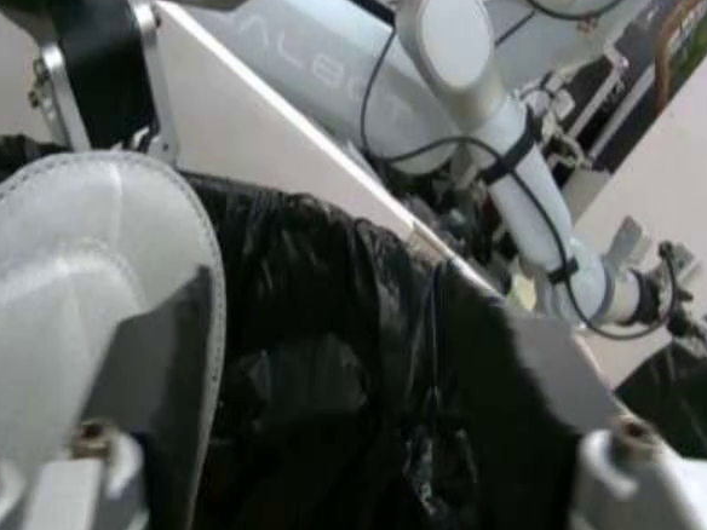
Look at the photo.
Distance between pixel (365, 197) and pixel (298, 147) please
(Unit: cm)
about 7.3 cm
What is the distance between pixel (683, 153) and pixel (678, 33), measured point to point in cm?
about 77.4 cm
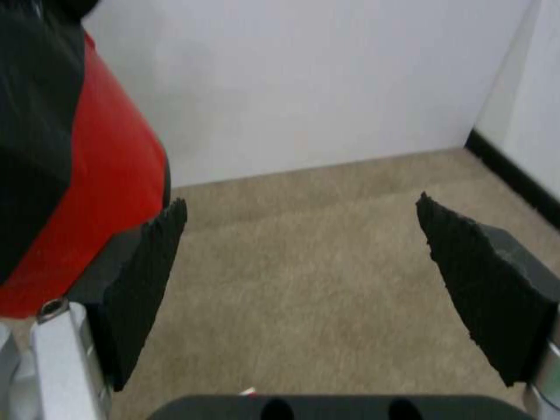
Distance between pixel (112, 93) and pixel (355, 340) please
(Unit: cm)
about 43.0 cm
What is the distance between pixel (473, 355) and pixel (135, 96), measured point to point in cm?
about 68.7 cm
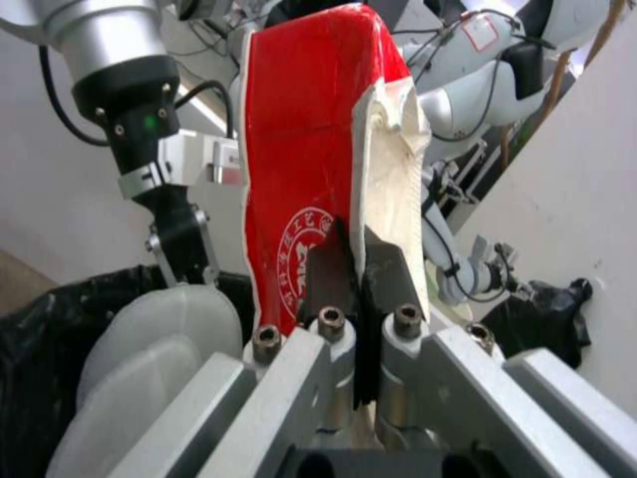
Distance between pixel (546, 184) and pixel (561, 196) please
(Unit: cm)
about 10.0 cm
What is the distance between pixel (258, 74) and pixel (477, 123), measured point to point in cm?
about 76.2 cm
